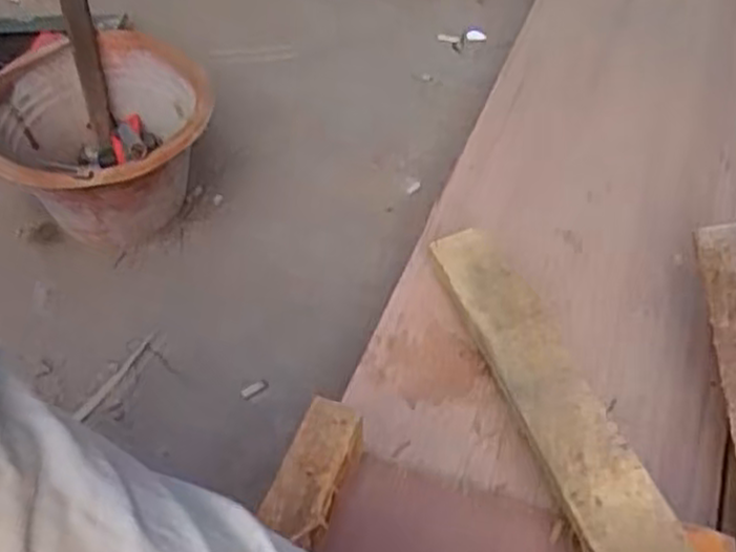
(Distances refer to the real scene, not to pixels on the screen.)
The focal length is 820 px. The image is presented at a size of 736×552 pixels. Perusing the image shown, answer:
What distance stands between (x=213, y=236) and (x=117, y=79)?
240mm

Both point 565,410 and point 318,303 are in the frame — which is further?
point 318,303

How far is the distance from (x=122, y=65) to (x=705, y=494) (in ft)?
2.544

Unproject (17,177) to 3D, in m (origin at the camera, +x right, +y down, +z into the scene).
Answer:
(-0.356, -0.100, 0.806)

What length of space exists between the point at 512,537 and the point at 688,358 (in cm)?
23.1

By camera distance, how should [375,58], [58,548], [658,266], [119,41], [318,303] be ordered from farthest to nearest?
[375,58]
[119,41]
[318,303]
[658,266]
[58,548]

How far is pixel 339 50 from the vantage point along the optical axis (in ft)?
4.043

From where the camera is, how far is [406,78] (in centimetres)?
117.0

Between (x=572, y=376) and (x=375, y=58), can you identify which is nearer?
(x=572, y=376)

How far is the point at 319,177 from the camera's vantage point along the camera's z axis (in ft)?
3.606

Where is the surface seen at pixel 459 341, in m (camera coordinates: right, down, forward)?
(0.080, 0.058, 0.731)

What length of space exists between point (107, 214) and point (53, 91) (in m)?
0.196

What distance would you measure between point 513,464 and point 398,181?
463 millimetres

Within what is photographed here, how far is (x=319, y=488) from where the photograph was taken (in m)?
0.574

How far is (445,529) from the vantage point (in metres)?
0.620

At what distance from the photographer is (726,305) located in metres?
0.648

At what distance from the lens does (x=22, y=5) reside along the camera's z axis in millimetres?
1263

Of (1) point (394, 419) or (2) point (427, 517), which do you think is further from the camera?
(1) point (394, 419)

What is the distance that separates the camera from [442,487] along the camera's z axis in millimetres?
639

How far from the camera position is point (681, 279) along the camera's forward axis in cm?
76.6

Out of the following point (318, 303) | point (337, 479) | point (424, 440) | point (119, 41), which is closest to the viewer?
point (337, 479)

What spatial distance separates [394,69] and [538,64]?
28.0 centimetres

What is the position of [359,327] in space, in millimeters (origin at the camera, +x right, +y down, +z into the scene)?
(-9, 53, 841)
